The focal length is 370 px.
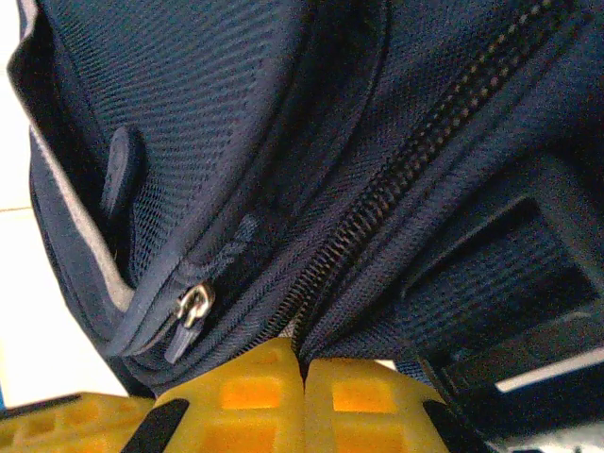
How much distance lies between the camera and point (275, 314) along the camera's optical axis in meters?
0.087

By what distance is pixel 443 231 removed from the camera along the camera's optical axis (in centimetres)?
6.5

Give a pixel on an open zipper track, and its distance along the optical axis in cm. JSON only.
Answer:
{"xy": [396, 170], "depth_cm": 6.7}

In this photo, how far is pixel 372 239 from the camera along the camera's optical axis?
0.071m

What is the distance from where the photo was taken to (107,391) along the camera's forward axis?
62.9cm

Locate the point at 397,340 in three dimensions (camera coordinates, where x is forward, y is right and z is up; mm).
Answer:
(72, 19, -23)

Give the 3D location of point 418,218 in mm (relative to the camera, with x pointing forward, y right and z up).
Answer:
(65, 21, 1)

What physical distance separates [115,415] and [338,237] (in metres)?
0.119

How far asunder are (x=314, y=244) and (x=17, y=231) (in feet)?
2.841

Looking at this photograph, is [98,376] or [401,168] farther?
[98,376]

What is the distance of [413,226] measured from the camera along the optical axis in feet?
0.215

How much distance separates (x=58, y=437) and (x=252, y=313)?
9.6cm

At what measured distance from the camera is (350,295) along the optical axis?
7.3 cm

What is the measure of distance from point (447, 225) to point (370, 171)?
1.7cm

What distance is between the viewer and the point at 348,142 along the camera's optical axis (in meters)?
0.073

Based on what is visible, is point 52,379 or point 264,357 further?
point 52,379

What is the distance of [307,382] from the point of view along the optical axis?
0.069 m

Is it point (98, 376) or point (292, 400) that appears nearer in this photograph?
point (292, 400)
